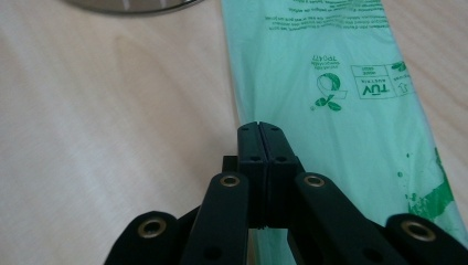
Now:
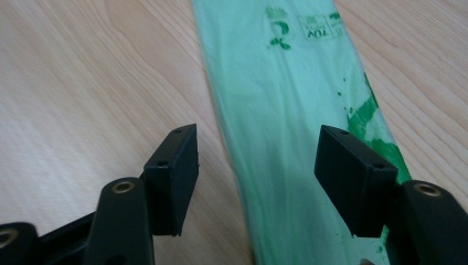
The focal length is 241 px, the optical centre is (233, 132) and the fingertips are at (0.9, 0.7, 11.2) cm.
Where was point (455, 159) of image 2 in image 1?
out of view
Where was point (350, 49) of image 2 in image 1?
[417, 113]
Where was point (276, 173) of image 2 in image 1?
out of view
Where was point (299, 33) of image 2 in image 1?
[352, 89]
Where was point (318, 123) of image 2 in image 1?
[370, 214]
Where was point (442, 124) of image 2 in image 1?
out of view
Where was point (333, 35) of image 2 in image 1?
[396, 93]
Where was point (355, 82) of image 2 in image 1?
[423, 160]
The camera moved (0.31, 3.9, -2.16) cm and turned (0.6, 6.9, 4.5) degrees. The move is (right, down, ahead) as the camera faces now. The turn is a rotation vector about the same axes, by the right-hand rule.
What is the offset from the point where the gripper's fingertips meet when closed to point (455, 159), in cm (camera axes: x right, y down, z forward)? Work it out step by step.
Match in image 1: out of view, so can't triangulate
Depth by eye: about 14.0 cm
Right of the camera = (x - centre x) * depth / focal length = (455 - 233) * 14.0 / 241 = 12.9 cm
Down from the camera = (y - centre y) * depth / focal length = (159 - 132) * 14.0 / 241 = 1.6 cm
From the fingertips = (right, down, depth) - fingertips = (12.9, 1.6, 14.0) - (0.9, 0.7, 11.2) = (12.0, 0.9, 2.8) cm
Between the fingers? no
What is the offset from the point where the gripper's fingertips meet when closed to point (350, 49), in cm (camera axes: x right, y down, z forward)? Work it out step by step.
Match in image 1: (417, 113)
Lens distortion: small
Corrected for the turn = (417, 113) rotated by (-0.6, -6.9, -4.5) degrees = (373, 105)
Parallax in y = 105 - 49 = 56 px
Pixels from centre = 105 - 132 = -27 px
Depth = (focal length * move down - pixels from centre * move ahead) / parallax = (241 * 3.9 - (-27) * (-2.16)) / 56 = (939.9 - 58.32) / 56 = 881.58 / 56 = 15.7 cm
Right of the camera = (x - centre x) * depth / focal length = (350 - 233) * 15.7 / 241 = 7.6 cm
Down from the camera = (y - centre y) * depth / focal length = (49 - 132) * 15.7 / 241 = -5.4 cm
From the fingertips = (right, down, depth) - fingertips = (7.6, -5.4, 15.7) - (0.9, 0.7, 11.2) = (6.7, -6.1, 4.5) cm
Between the fingers? no
